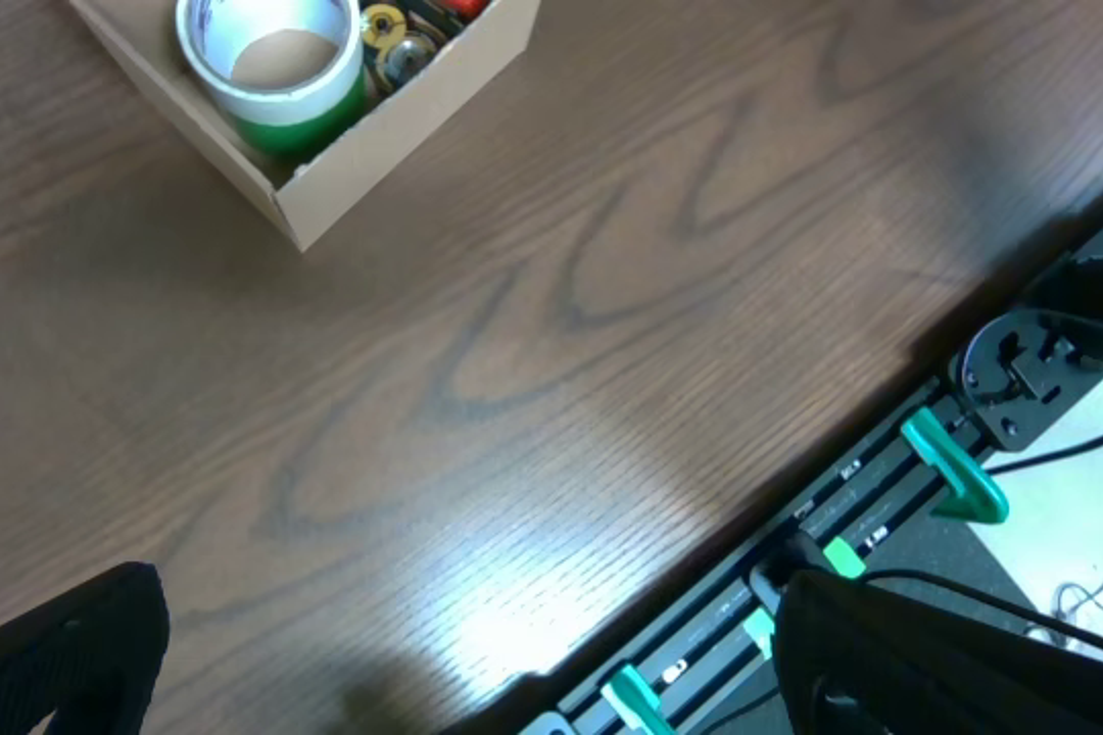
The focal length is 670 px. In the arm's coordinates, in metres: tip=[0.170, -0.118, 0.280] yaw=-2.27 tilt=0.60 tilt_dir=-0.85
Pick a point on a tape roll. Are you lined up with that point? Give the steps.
Tape roll: at (376, 37)
Going straight down, the gripper lands at: (413, 494)
Gap right in the image ~ -0.027 m
Gap up in the image ~ 0.273 m
Image right, in the arm's axes = (cos(yaw), sin(yaw)) = (cos(-2.27), sin(-2.27)) = (-0.644, -0.765)
Image up, in the arm's axes = (-sin(yaw), cos(yaw)) = (0.765, -0.644)
Move = gap right * image right + gap up * image up = -0.027 * (-0.644, -0.765) + 0.273 * (0.765, -0.644) = (0.226, -0.155) m
Target = tip + move = (0.170, -0.118) + (0.226, -0.155) = (0.396, -0.273) m
Distance to move = sqrt(0.226**2 + (-0.155)**2) = 0.274 m
Lined up (within 0.02 m)? 0.274 >= 0.02, so no
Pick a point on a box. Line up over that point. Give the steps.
Box: at (305, 194)
Going straight down, the gripper lands at: (413, 494)
Gap right in the image ~ -0.057 m
Gap up in the image ~ 0.147 m
Image right, in the arm's axes = (cos(yaw), sin(yaw)) = (cos(-2.27), sin(-2.27)) = (-0.644, -0.765)
Image up, in the arm's axes = (-sin(yaw), cos(yaw)) = (0.765, -0.644)
Move = gap right * image right + gap up * image up = -0.057 * (-0.644, -0.765) + 0.147 * (0.765, -0.644) = (0.149, -0.051) m
Target = tip + move = (0.170, -0.118) + (0.149, -0.051) = (0.319, -0.169) m
Distance to move = sqrt(0.149**2 + (-0.051)**2) = 0.157 m
Lined up before moving (within 0.02 m)? 0.157 >= 0.02, so no
